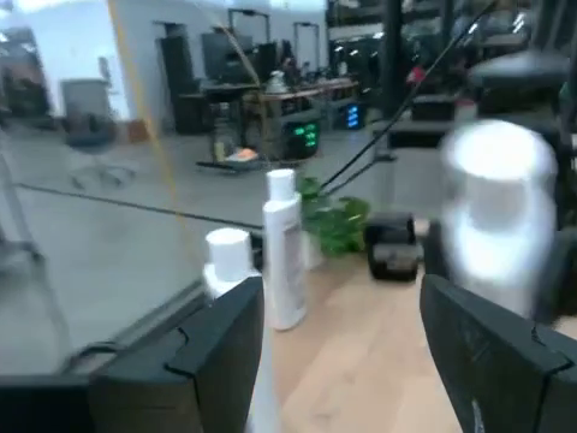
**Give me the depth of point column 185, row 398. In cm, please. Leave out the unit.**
5.5

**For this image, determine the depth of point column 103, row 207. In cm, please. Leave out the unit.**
385.6

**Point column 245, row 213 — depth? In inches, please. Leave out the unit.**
136.4

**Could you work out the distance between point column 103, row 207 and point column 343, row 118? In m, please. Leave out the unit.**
3.633

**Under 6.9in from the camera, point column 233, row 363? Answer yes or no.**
yes

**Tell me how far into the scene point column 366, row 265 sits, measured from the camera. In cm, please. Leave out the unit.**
59.0

